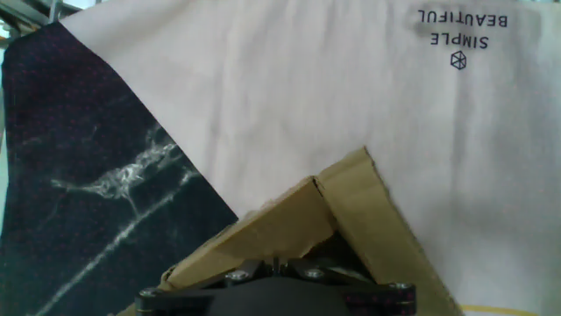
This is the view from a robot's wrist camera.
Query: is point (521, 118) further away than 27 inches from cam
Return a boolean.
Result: False
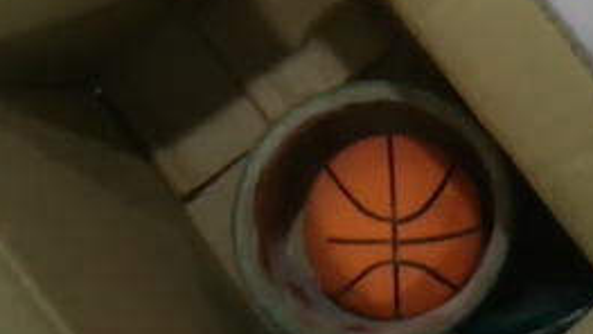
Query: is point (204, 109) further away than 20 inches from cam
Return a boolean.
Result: False
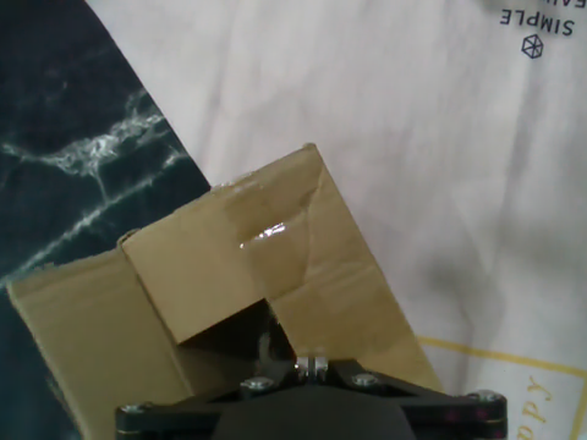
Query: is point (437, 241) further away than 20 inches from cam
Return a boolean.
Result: False
